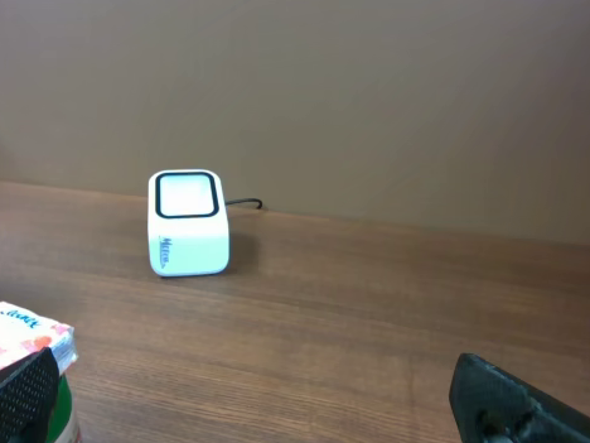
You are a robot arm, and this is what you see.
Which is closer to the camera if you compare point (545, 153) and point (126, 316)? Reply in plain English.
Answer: Going with point (126, 316).
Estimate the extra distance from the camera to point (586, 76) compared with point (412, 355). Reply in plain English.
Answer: Point (586, 76) sits 6.1 inches further back.
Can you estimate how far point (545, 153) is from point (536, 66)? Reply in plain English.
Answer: Best guess: 4.5 inches.
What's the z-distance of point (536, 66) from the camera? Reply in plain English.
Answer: Around 20.9 inches.
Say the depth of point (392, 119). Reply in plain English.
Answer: Somewhere near 22.6 inches.
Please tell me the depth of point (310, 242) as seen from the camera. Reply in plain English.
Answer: 21.8 inches from the camera.
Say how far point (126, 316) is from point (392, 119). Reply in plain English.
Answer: ~16.6 inches
